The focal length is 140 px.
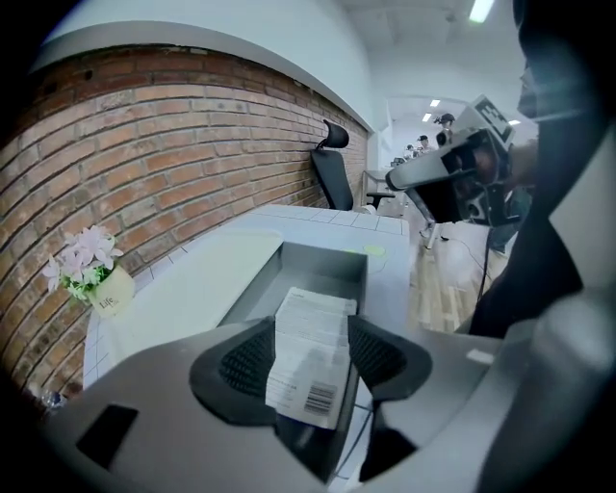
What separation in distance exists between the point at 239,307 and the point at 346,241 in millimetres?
264

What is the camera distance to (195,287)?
0.14m

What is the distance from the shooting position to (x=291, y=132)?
69.8 cm

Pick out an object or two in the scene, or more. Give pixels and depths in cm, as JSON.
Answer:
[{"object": "open box", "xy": [325, 268], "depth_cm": 21.9}]

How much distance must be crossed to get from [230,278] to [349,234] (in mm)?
292

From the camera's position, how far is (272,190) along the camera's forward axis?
0.70 meters

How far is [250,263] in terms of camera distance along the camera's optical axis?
0.576 feet

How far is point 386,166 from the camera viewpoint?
3.67 metres

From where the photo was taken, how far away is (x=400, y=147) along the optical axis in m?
3.64

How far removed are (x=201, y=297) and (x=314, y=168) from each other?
0.85m

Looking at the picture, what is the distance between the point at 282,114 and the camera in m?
0.60

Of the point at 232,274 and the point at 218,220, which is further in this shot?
the point at 218,220

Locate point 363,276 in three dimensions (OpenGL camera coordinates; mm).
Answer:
(72, -42, -187)

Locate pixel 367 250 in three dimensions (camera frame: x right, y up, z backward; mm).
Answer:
(123, -11, -298)

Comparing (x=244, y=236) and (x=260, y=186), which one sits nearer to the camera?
(x=244, y=236)

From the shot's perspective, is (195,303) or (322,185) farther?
(322,185)

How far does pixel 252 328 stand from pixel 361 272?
16.7cm

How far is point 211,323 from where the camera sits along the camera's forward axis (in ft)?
0.35
